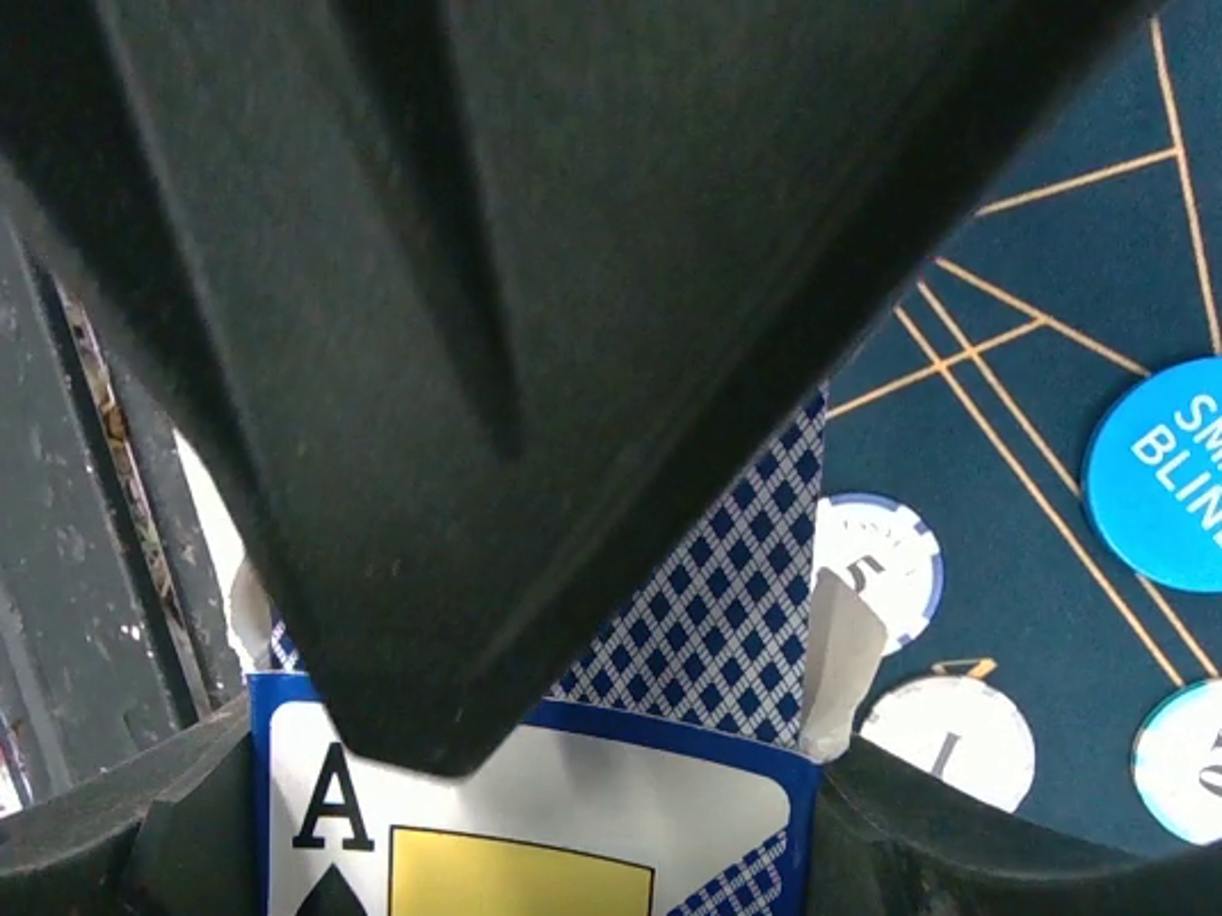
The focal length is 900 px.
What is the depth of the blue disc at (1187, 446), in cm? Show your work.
True size ≈ 4.9 cm
Endpoints: (1187, 364), (1187, 590)
Size in pixels = 590 - 364 = 226 px
Distance from the camera = focal length · true size / size in pixels = 900 · 4.9 / 226 = 19.5 cm
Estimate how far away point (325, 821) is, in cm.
10.3
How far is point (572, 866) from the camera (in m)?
0.100
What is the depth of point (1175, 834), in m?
0.206
